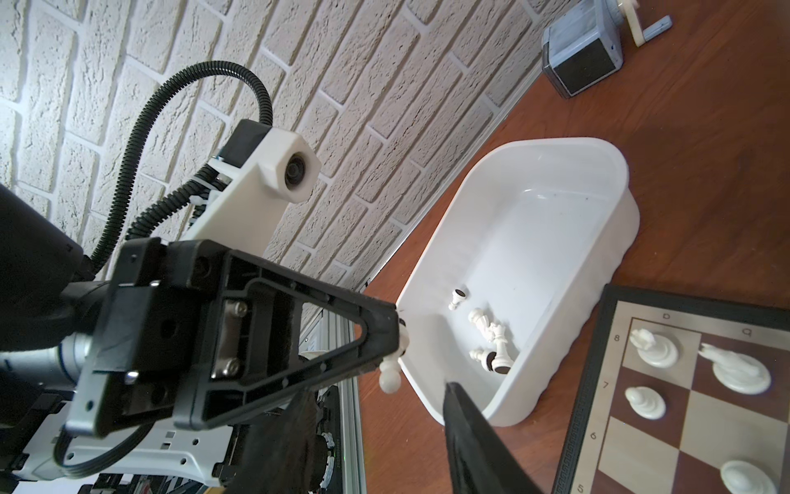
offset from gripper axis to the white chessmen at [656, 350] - 0.169 metres right, 0.042 metres down.
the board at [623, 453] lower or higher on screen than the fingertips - Lower.
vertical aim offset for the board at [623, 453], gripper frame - 0.095 metres down.
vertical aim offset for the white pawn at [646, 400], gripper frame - 0.065 metres down.
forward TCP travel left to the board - 0.032 metres.
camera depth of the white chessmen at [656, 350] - 0.166 metres.
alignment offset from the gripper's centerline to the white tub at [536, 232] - 0.171 metres right, 0.037 metres down.
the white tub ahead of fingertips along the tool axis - 0.203 metres.
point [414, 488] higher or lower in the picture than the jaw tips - Lower.
